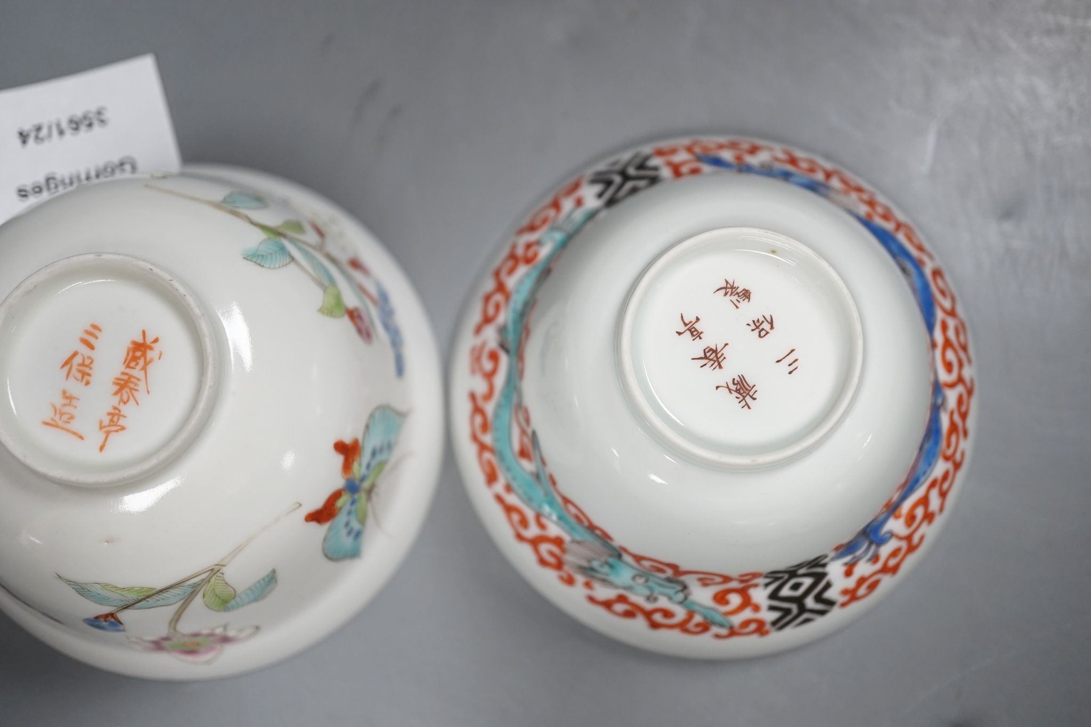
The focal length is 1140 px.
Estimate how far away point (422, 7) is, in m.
0.334
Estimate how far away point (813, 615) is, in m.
0.269
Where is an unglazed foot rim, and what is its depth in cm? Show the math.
Position in the image: (740, 346)
Edge pixels: (622, 318), (857, 375)
Apparent size = sqrt((857 - 622)^2 + (375 - 318)^2) = 242 px
Actual size ≈ 4.9 cm
Depth = focal length * actual size / apparent size = 1140 * 4.9 / 242 = 23.1 cm
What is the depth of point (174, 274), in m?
0.224
